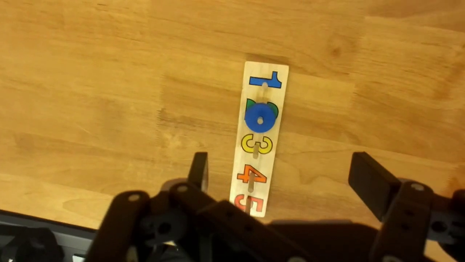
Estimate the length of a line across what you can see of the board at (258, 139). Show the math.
Actual size ≈ 5.5 cm
Edges: (236, 136), (277, 142)
Size in the image = sqrt((277 - 236)^2 + (142 - 136)^2) = 41 px
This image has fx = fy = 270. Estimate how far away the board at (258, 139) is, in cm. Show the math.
Distance = focal length * actual size / size in the image = 270 * 5.5 / 41 = 36.2 cm
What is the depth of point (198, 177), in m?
0.125
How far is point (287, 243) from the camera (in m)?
0.074
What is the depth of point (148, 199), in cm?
10.7
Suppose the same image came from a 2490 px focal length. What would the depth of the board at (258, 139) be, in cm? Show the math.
Distance = focal length * actual size / size in the image = 2490 * 5.5 / 41 = 334.0 cm
